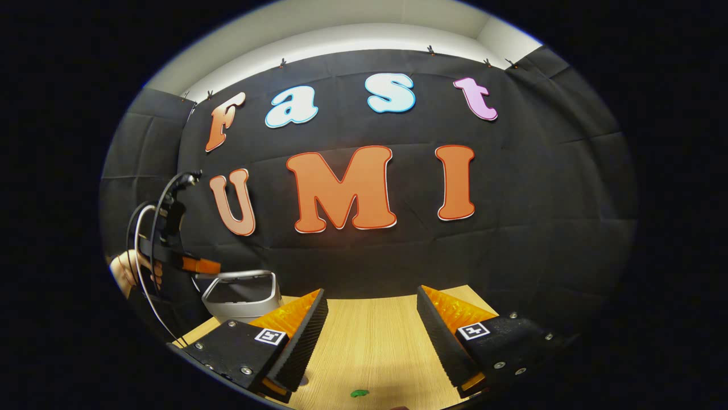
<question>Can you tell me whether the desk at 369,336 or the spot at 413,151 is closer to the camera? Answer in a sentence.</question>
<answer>The desk at 369,336 and the spot at 413,151 differ in depth, and the closer of them is the desk at 369,336.</answer>
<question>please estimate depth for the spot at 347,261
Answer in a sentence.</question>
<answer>Seen from the camera, the spot at 347,261 lies at a depth of 714 millimetres.</answer>
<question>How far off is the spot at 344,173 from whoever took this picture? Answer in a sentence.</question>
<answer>The range from the camera to the spot at 344,173 is 663 millimetres.</answer>
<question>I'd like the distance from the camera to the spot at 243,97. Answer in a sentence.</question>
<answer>The range from the camera to the spot at 243,97 is 544 millimetres.</answer>
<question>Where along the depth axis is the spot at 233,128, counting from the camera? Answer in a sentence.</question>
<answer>Along the camera's viewing axis, the spot at 233,128 is 536 millimetres out.</answer>
